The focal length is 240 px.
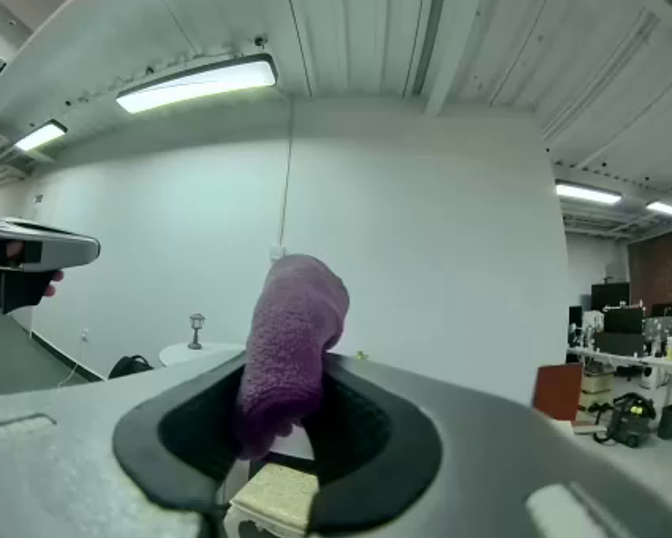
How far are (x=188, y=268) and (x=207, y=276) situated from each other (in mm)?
169

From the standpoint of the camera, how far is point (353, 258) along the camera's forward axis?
1433 millimetres

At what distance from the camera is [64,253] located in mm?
119

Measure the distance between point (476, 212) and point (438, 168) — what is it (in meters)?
0.371

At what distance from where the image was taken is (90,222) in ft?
4.920

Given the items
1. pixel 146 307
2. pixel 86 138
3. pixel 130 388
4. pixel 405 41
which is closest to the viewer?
pixel 130 388

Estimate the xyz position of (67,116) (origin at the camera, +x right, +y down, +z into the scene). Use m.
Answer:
(-2.803, -1.582, 1.177)

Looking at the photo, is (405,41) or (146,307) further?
(146,307)

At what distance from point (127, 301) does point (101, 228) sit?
0.804m

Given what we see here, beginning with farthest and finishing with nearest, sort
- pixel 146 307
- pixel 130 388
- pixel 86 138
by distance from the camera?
1. pixel 86 138
2. pixel 146 307
3. pixel 130 388

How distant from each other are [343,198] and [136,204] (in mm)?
1716

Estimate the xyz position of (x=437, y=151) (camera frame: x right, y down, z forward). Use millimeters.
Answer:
(719, -768, 1500)

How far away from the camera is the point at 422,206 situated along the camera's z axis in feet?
4.786

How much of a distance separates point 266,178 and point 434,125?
1.263 m

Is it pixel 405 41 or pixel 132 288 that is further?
pixel 132 288

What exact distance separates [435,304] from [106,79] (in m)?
2.972

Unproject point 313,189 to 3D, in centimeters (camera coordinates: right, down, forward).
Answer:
(-13.2, -51.6, 148.6)

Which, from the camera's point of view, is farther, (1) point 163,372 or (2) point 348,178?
(2) point 348,178

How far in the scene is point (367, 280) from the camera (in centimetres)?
141.9

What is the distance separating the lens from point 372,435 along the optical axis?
0.071m

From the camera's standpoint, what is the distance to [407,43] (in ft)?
3.689

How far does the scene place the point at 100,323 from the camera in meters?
1.404

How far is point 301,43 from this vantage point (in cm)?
110.3
